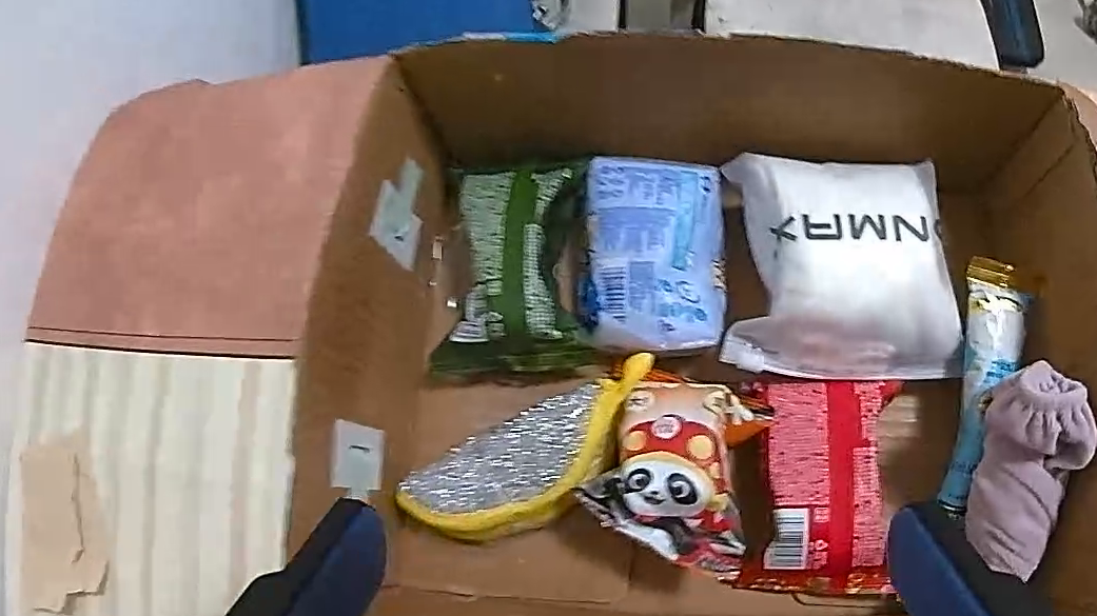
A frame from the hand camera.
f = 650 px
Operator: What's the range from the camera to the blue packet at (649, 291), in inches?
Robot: 11.8 inches
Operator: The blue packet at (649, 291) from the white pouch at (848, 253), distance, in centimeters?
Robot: 9.4 centimeters
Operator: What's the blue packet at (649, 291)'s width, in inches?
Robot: 2.7 inches
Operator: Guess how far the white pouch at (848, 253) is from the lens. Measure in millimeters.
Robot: 280 millimeters
